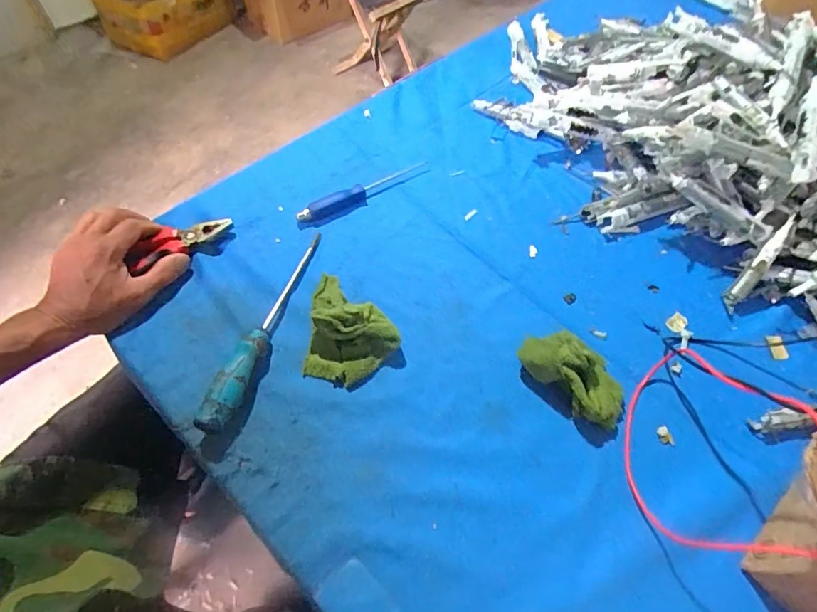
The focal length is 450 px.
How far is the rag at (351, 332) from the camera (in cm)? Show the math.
Edges: (335, 276), (335, 385)
True size across the view ≈ 11.1 cm
Size in pixels = 385 − 276 = 109 px
Depth = focal length × true size / size in pixels = 450 × 11.1 / 109 = 45.8 cm
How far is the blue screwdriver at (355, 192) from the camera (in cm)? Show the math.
Edges: (296, 219), (424, 165)
True size across the view ≈ 17.7 cm
Size in pixels = √((424 − 296)² + (219 − 165)²) = 139 px
Depth = focal length × true size / size in pixels = 450 × 17.7 / 139 = 57.3 cm
